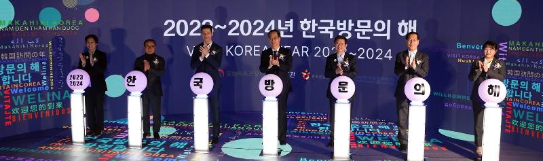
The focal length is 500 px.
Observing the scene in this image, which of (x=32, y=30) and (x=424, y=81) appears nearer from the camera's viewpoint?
(x=424, y=81)

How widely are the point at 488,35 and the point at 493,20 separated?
0.20 m

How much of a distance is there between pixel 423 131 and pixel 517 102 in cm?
184

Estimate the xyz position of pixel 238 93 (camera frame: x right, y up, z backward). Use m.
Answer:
(-0.57, -0.23, -8.79)

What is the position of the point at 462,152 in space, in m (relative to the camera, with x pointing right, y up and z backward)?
(2.29, -0.86, -6.03)

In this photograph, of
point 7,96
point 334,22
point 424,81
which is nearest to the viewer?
point 424,81

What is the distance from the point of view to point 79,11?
7516 millimetres

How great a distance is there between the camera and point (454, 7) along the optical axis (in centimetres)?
708

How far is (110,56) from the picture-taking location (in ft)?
26.1

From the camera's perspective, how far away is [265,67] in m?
6.06

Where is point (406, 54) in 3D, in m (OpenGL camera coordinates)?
(1.57, 0.31, -5.86)

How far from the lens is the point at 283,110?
6.16 metres

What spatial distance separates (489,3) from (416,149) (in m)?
2.51

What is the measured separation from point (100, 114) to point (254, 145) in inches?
86.2

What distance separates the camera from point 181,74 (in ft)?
28.1

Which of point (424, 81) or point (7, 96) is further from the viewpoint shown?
point (7, 96)

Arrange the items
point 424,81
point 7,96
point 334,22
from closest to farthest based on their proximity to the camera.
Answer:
point 424,81 → point 7,96 → point 334,22

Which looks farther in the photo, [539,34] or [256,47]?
[256,47]

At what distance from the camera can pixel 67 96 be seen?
25.0 ft

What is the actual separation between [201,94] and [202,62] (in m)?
0.70

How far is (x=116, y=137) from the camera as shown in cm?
670

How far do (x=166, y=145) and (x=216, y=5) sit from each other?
3018 millimetres

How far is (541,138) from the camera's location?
6172mm
